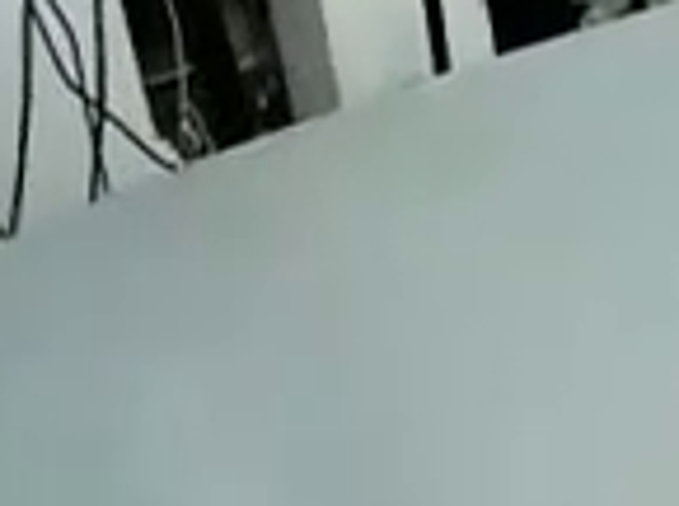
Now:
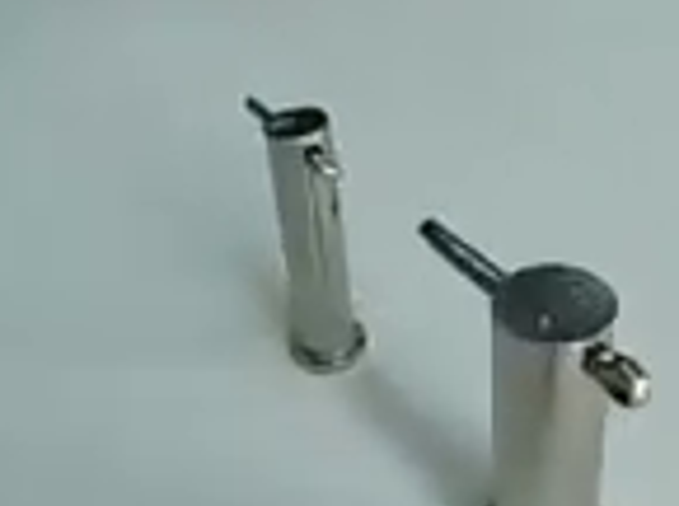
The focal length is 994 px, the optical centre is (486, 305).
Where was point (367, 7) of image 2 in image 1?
[351, 375]
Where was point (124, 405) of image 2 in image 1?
out of view
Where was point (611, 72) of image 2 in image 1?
[626, 505]
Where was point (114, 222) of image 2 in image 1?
out of view
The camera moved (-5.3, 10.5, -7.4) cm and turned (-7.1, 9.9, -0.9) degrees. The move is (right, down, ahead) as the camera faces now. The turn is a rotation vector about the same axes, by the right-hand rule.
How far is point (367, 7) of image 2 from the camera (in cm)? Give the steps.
In image 1: (351, 375)
Lens distortion: too large to triangulate
Depth by eye: about 39.5 cm
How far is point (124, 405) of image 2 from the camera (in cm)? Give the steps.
In image 1: out of view, so can't triangulate
Depth by eye: about 22.3 cm
